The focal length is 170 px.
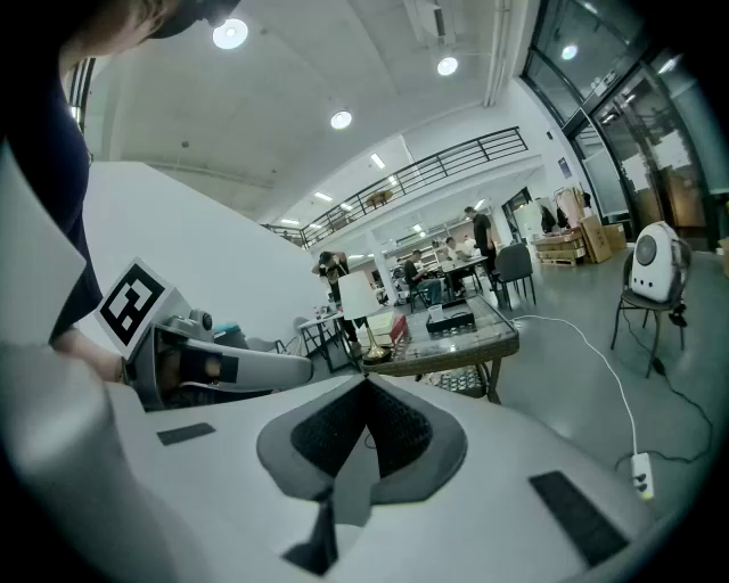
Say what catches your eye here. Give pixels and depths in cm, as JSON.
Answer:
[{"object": "tray", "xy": [452, 323], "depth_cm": 72.0}]

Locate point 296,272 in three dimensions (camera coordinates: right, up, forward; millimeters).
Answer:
(-1469, 369, 3504)

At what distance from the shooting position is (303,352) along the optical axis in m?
2.717

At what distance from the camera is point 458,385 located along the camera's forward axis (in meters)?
0.760

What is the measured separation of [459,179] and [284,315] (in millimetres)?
5088

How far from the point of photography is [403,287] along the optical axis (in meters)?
3.569

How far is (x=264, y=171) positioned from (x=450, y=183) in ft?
18.491

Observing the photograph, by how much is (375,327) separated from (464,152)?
5550 millimetres

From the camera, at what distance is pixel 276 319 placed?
8.530 feet

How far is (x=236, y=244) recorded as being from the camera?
2.320 meters

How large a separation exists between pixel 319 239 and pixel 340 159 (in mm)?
2743

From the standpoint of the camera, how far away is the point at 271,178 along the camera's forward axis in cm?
487.5

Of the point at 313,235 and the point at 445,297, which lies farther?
the point at 313,235

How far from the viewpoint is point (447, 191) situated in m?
3.911

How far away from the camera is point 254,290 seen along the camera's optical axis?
241.5 centimetres

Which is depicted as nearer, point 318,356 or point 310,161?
point 318,356

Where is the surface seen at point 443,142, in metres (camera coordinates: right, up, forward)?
(2.245, 4.249, 3.809)

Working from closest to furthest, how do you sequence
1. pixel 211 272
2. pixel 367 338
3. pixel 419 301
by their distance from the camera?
pixel 367 338 → pixel 211 272 → pixel 419 301
